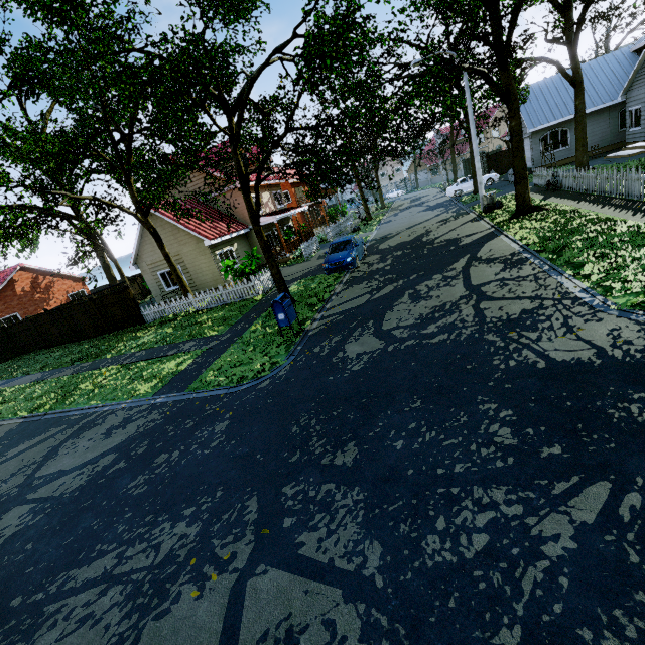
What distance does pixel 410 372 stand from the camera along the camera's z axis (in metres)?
6.28

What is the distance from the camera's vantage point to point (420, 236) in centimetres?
1864

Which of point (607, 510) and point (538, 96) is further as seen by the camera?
point (538, 96)

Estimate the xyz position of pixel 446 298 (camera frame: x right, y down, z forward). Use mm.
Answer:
(3489, -664, 9039)

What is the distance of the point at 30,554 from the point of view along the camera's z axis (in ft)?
16.4

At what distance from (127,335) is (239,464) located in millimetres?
15577

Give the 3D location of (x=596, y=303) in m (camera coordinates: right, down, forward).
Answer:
(5.45, -0.37, 6.42)

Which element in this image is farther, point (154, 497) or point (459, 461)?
point (154, 497)

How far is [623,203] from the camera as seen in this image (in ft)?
38.3

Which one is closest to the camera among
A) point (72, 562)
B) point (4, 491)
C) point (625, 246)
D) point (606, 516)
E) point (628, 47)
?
point (606, 516)

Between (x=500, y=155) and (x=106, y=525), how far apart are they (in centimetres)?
4051

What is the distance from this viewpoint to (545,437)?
402 centimetres

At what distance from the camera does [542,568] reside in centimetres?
284

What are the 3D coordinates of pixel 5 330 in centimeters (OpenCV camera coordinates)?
(-2222, 53, 2261)

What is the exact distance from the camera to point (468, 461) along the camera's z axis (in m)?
4.07

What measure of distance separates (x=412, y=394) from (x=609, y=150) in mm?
31845

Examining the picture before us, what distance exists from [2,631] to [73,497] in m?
2.26

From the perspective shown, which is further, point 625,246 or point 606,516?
point 625,246

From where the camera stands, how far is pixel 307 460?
4977 millimetres

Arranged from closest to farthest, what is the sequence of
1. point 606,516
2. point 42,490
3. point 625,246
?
point 606,516, point 42,490, point 625,246

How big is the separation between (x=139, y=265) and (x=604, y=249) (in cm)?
2445

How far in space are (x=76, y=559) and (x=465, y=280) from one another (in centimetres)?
1060

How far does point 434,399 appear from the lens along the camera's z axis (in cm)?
533
